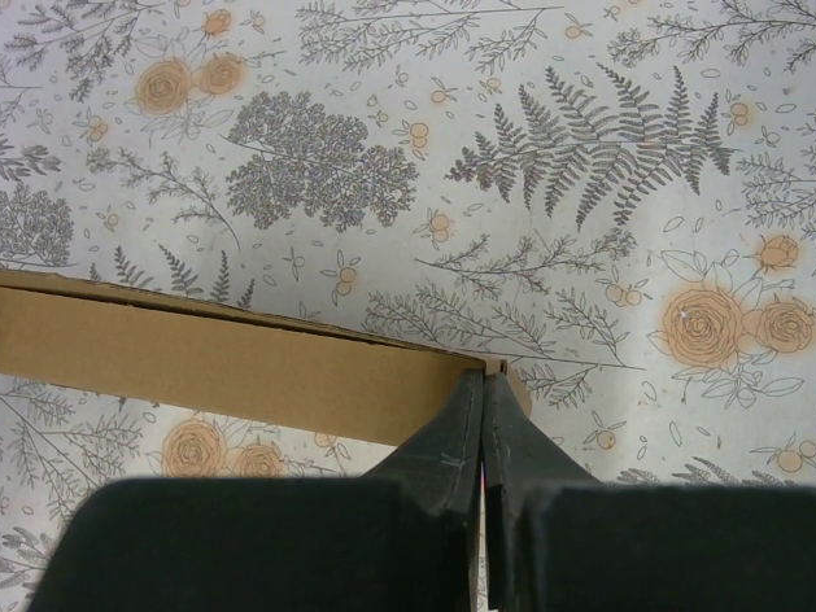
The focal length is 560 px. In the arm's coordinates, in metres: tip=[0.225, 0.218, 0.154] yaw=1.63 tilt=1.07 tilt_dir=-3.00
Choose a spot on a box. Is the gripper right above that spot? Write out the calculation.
Box: pixel (101, 337)
Going straight down, the gripper lands at: (530, 406)
Offset right in the image ~ -0.131 m
Offset up in the image ~ 0.019 m
Image right, in the arm's axes = (cos(yaw), sin(yaw)) = (cos(1.63), sin(1.63)) = (-0.059, 0.998)
Image up, in the arm's axes = (-sin(yaw), cos(yaw)) = (-0.998, -0.059)
Move = offset right * image right + offset up * image up = -0.131 * (-0.059, 0.998) + 0.019 * (-0.998, -0.059) = (-0.011, -0.132) m
Target = tip + move = (0.225, 0.218) + (-0.011, -0.132) = (0.214, 0.086) m
Length of the move = sqrt((-0.011)**2 + (-0.132)**2) = 0.132 m
Lined up (within 0.02 m)? 0.132 >= 0.02, so no
